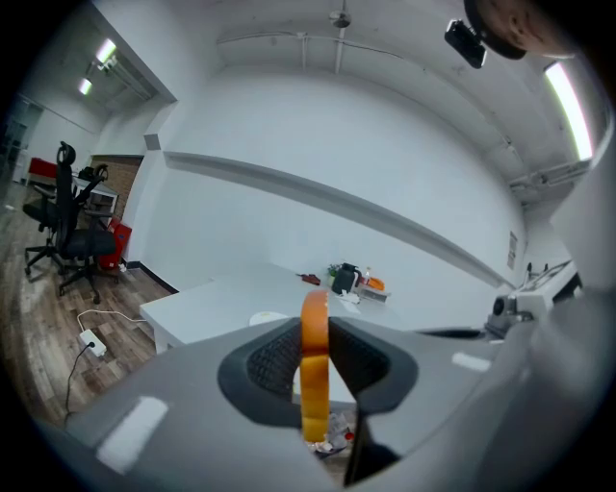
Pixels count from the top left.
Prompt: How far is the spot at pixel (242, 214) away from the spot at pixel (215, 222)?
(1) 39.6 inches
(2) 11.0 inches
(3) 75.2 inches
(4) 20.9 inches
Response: (2) 11.0 inches

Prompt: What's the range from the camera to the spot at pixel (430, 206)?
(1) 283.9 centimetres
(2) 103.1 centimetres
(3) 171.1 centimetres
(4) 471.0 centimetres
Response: (2) 103.1 centimetres

